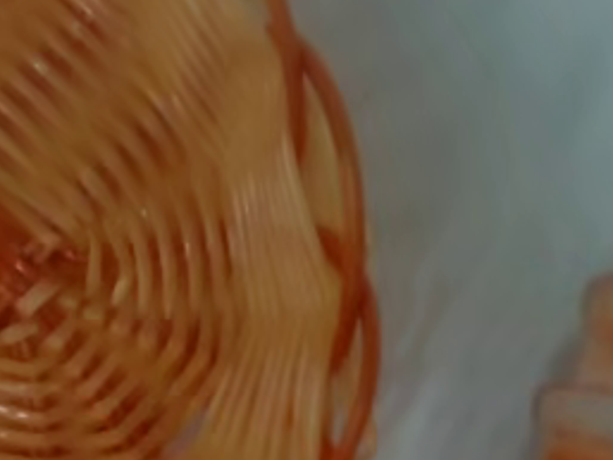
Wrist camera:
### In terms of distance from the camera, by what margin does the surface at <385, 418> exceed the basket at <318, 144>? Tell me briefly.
Looks like 3.2 centimetres.

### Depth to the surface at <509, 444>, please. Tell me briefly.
About 22.1 centimetres from the camera.

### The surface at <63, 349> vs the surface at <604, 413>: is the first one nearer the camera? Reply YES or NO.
NO

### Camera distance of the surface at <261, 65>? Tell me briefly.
Around 19.3 centimetres.

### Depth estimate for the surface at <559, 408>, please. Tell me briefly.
19.5 centimetres or so.

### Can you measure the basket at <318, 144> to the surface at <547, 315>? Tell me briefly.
Approximately 5.2 centimetres.

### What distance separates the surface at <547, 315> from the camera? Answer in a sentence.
It's 22.1 centimetres away.

